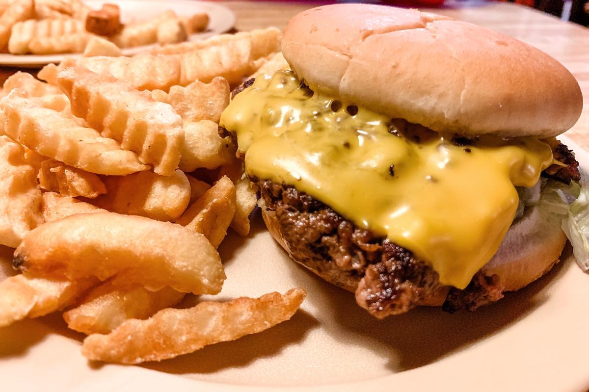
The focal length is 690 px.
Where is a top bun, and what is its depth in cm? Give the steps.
Pixel: (433, 70)
Edge pixels: (284, 35), (581, 108)
Span in the image = √((581 - 284)² + (108 - 35)²) = 306 px
Actual span ≈ 10.7 cm
Distance = focal length · actual span / span in the image = 690 · 10.7 / 306 = 24.1 cm
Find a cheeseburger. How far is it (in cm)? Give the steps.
Pixel: (412, 157)
Edge pixels: (238, 89), (565, 213)
Span in the image = √((565 - 238)² + (213 - 89)²) = 350 px
Actual span ≈ 11.9 cm
Distance = focal length · actual span / span in the image = 690 · 11.9 / 350 = 23.5 cm
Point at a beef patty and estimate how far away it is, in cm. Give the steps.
Pixel: (377, 253)
Edge pixels: (282, 237), (499, 279)
Span in the image = √((499 - 282)² + (279 - 237)²) = 221 px
Actual span ≈ 7.2 cm
Distance = focal length · actual span / span in the image = 690 · 7.2 / 221 = 22.5 cm
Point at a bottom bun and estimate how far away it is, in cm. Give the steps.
Pixel: (507, 261)
Edge pixels: (292, 259), (563, 247)
Span in the image = √((563 - 292)² + (259 - 247)²) = 271 px
Actual span ≈ 9.6 cm
Distance = focal length · actual span / span in the image = 690 · 9.6 / 271 = 24.4 cm
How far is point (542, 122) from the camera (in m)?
0.24
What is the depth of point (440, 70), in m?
0.23
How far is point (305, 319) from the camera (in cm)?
24.6
